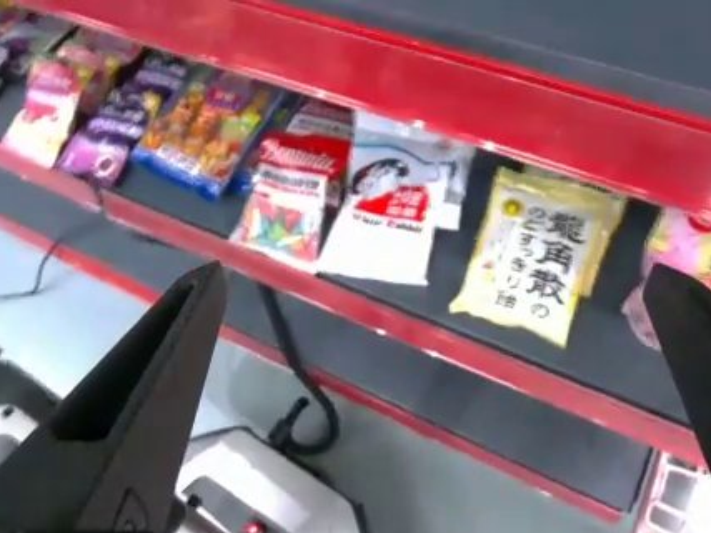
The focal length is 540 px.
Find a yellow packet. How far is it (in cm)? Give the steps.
Location: (550, 224)
Opposite edges: (480, 235), (595, 276)
Size in pixels = √((595 - 480)² + (276 - 235)²) = 122 px
True size ≈ 14.0 cm
Distance from the camera = focal length × true size / size in pixels = 540 × 14.0 / 122 = 62.0 cm
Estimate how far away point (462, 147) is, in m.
0.66
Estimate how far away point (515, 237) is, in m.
0.63
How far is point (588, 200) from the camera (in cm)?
62.6
